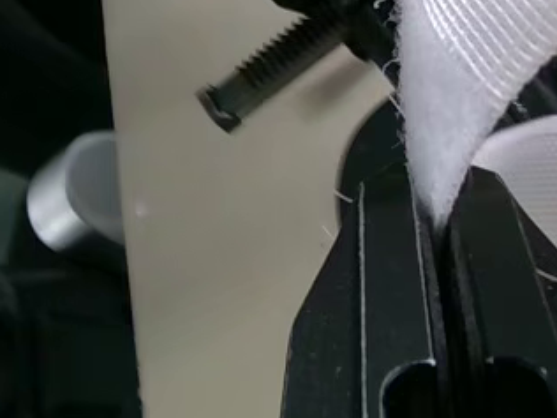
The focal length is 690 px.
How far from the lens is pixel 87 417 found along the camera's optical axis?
1.221 feet

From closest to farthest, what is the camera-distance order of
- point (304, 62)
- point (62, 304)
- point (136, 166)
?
point (304, 62) < point (136, 166) < point (62, 304)

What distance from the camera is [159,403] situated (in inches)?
9.32

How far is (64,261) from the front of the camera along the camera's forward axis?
1.396 ft

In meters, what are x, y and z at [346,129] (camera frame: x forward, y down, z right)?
(0.220, -0.026, 0.022)

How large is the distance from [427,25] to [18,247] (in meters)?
0.393

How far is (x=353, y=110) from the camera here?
0.221 metres

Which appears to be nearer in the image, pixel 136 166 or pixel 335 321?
pixel 335 321

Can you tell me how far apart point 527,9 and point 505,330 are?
32 millimetres

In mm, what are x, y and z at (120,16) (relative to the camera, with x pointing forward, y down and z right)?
(308, -85, -69)

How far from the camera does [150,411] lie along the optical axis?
23.8cm

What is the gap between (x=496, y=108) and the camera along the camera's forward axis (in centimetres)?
6.8

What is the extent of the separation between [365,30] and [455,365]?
0.109 meters

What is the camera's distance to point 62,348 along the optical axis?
1.255 feet

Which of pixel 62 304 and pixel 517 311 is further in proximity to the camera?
pixel 62 304

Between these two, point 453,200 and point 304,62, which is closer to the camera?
point 453,200

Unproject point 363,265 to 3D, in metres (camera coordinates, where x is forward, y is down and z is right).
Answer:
(0.070, 0.006, 0.009)

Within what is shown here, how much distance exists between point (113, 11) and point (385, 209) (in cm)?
26.6

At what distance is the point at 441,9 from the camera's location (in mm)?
72

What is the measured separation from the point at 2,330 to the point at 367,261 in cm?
33.6

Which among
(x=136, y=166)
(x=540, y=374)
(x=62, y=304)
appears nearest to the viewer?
(x=540, y=374)

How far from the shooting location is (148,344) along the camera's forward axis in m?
0.247

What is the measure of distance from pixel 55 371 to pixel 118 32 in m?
0.176
